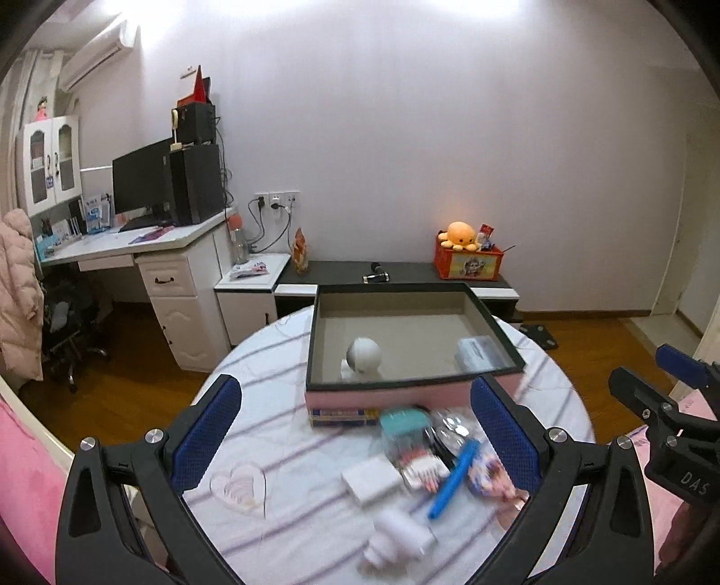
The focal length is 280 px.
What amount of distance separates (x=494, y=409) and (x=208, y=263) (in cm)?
127.6

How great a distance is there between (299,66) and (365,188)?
75.7 cm

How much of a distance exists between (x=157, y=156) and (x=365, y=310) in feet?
4.64

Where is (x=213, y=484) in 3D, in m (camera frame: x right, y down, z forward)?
(-0.147, 0.198, 0.215)

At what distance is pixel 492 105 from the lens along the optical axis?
1.07 metres

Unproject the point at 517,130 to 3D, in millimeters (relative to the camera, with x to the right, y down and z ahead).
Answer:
(895, -907, 1118)

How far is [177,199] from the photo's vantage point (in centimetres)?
101.5

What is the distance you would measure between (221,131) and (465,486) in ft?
5.38

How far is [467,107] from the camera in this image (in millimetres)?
1091

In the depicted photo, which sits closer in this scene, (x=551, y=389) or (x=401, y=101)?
(x=551, y=389)

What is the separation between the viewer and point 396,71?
1019 millimetres

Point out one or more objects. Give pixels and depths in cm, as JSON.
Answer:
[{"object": "blue tube", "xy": [452, 479], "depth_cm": 21.6}, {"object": "white ball-shaped gadget", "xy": [363, 356], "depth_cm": 32.0}, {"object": "red box", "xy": [468, 263], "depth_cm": 128.8}, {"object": "white rectangular block", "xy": [371, 484], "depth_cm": 21.9}, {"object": "big shallow box", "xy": [360, 398], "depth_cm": 30.0}, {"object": "low dark-topped cabinet", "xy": [405, 270], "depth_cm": 141.7}]

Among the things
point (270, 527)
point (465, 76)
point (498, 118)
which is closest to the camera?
point (270, 527)

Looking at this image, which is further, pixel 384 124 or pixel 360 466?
pixel 384 124

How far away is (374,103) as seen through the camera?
1.11 metres

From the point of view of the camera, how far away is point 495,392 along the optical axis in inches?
3.51

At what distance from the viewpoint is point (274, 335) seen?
17.72 inches

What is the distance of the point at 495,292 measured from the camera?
122.4 centimetres
